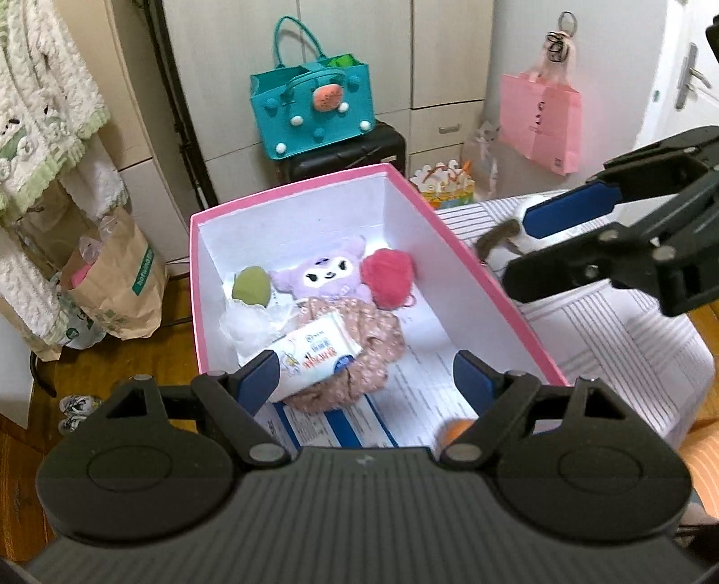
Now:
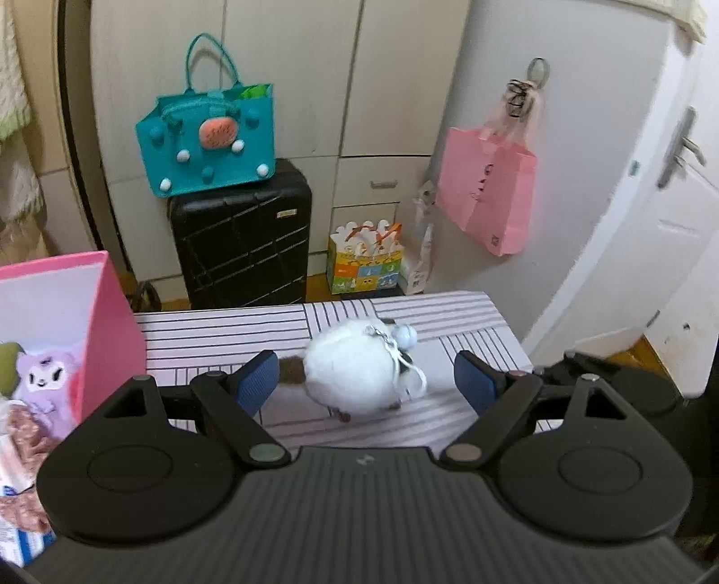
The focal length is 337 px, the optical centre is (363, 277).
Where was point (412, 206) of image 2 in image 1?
[476, 145]
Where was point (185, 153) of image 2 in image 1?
[299, 118]
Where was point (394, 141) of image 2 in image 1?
[453, 91]
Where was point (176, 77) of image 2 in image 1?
[263, 57]
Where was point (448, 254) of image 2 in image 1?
[514, 182]
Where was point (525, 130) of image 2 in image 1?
[565, 72]
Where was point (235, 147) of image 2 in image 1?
[341, 108]
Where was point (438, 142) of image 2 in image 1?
[488, 88]
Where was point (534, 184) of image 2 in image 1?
[580, 115]
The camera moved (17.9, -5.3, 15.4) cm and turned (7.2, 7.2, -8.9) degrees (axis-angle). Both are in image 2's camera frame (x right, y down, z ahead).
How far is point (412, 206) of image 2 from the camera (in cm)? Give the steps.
Match in image 1: (476, 145)
Lens distortion: too large to triangulate
Depth by eye ≈ 112.7 cm
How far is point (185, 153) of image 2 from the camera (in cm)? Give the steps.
Match in image 1: (299, 118)
Lens distortion: too large to triangulate
Depth by eye ≈ 59.7 cm
